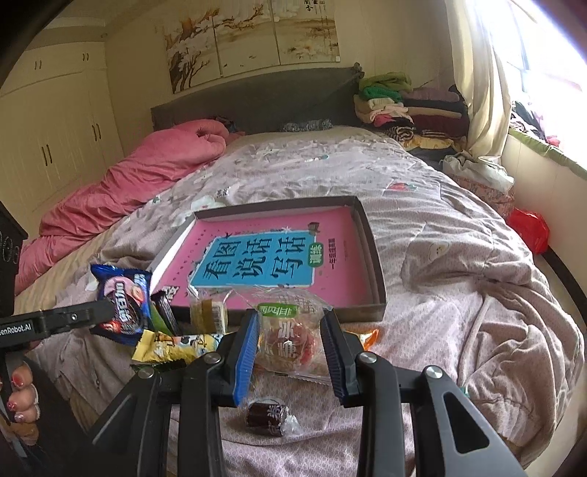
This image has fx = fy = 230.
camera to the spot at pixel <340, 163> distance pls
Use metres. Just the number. 0.675
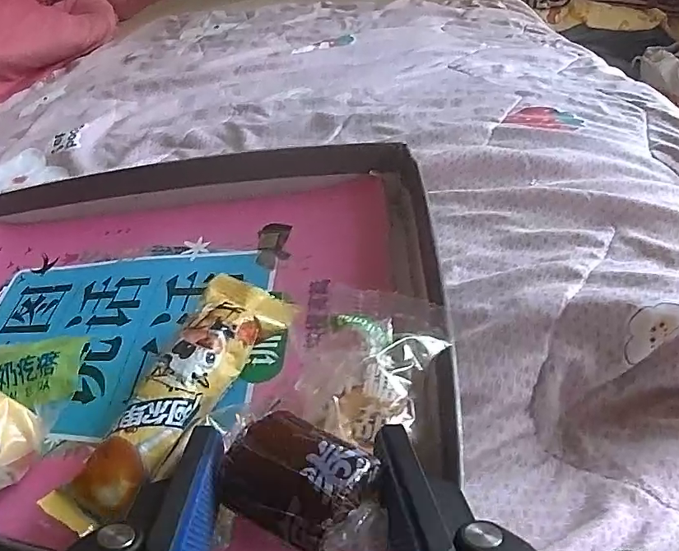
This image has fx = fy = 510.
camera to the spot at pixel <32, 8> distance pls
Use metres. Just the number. 0.652
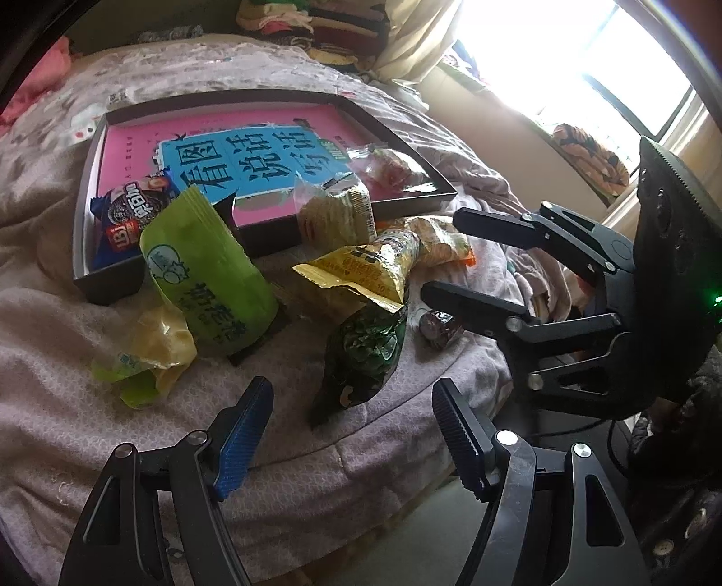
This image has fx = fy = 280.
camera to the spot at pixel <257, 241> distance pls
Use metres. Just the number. 0.141
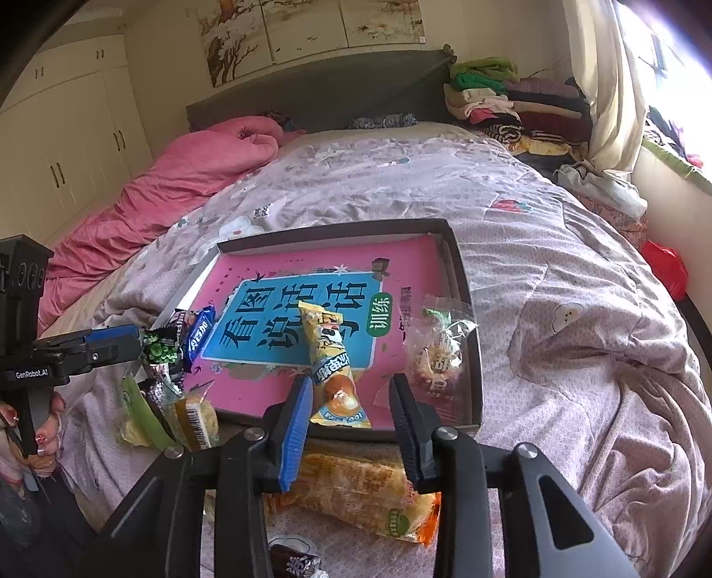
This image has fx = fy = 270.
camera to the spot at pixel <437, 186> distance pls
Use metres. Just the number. 0.461
